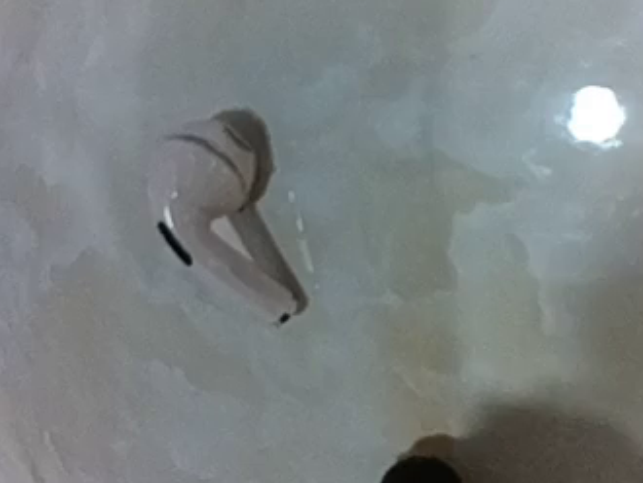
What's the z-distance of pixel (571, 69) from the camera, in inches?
2.9 in
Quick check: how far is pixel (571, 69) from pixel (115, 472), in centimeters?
13.5 cm
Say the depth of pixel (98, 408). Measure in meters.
0.146 m
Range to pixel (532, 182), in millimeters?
80 mm
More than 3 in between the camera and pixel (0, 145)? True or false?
True
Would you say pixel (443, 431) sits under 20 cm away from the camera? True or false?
True
